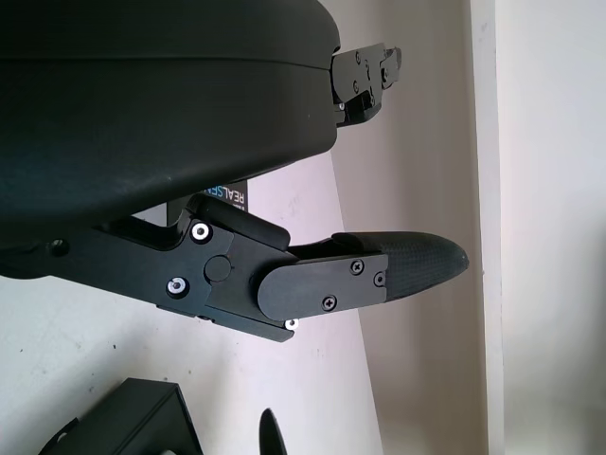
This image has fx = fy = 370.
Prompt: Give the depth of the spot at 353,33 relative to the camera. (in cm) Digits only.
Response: 46.7

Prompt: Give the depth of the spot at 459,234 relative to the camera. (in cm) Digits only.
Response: 49.6

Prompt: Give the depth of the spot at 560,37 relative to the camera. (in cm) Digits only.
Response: 40.3

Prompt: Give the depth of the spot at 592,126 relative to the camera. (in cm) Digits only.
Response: 41.7

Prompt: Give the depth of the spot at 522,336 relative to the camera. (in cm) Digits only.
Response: 52.1

